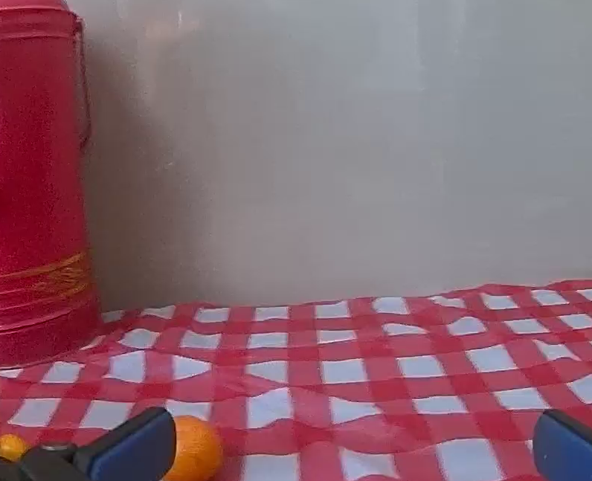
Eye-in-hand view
- depth reading for the surface at <381, 42>: 51 cm
- the surface at <347, 285> or the surface at <7, 106> farther away: the surface at <347, 285>
- the surface at <381, 42> ↔ the surface at <288, 147> distance: 14 cm
- distance from camera to the surface at <314, 161>: 53 cm
- sensor-to-surface at <288, 147> distance: 53 cm
